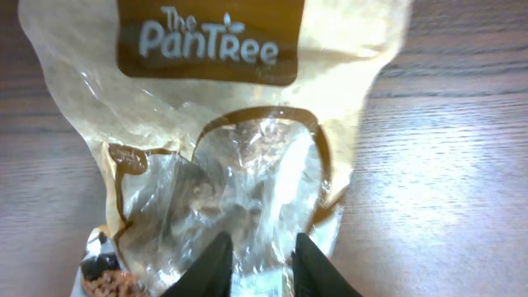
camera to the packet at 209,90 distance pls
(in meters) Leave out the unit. 0.135
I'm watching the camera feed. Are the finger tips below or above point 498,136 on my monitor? below
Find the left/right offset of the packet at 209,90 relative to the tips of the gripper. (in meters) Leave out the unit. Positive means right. -0.026
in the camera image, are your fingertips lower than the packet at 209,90 yes
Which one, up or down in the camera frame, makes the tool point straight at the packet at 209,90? up
